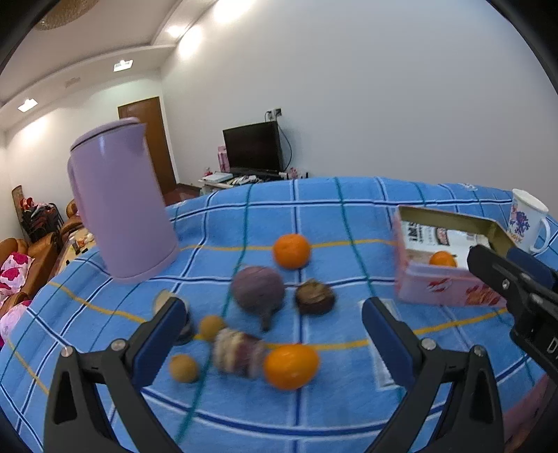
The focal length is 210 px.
In this photo, which way should my eyes move to go from the tall lilac jug to the dark television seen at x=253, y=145, right or left?
A) right
B) left
Answer:
A) right
With the camera held level facing south, which way from centre lies the tall lilac jug, east or west?
A) east
B) west
Answer:
A) east
First claim: the tall lilac jug is not nearer the camera than the dark television. Second claim: the dark television is not nearer the camera than the tall lilac jug. Which is mistaken, the second claim or the first claim?
A) the first claim
B) the second claim
Answer:
A) the first claim
In top-left-origin pixel coordinates, would checking whether the y of the dark television is below the y of the purple fruit seen at x=258, y=288 numerically return true?
A) no
B) yes
Answer:
B) yes
Would a student be correct in claiming the camera is closer to the purple fruit seen at x=258, y=288 than to the dark television?
A) no
B) yes
Answer:
B) yes
Turn the image upside down: which of the purple fruit seen at x=258, y=288 or the dark television would now appear higher?
A) the purple fruit
B) the dark television
Answer:
A) the purple fruit
